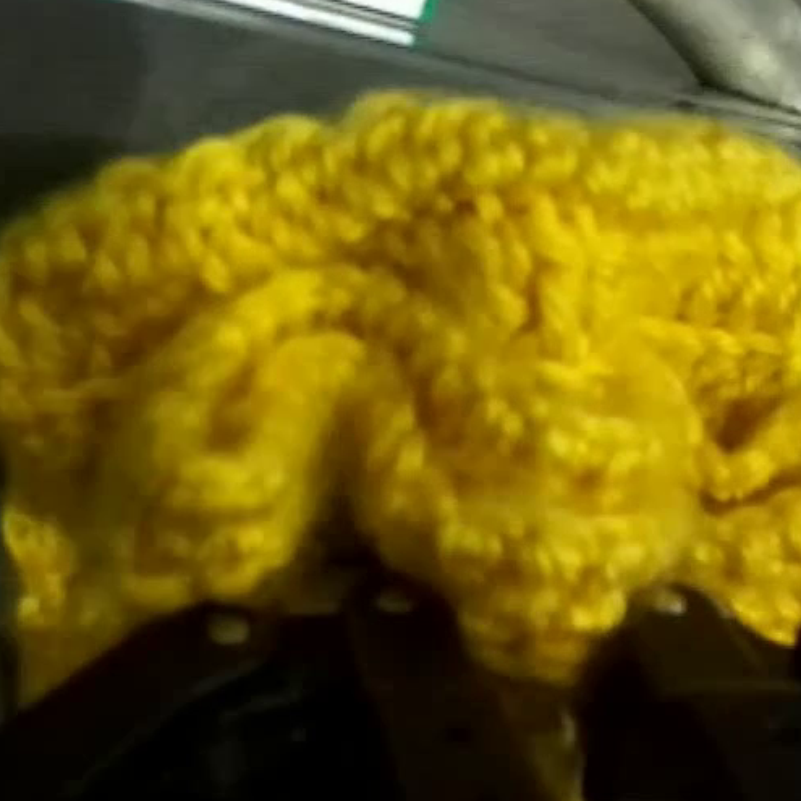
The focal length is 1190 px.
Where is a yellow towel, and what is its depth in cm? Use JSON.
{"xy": [440, 330], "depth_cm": 12.8}
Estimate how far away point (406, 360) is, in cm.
12.9
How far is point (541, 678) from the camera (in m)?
0.12
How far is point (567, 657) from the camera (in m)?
0.12
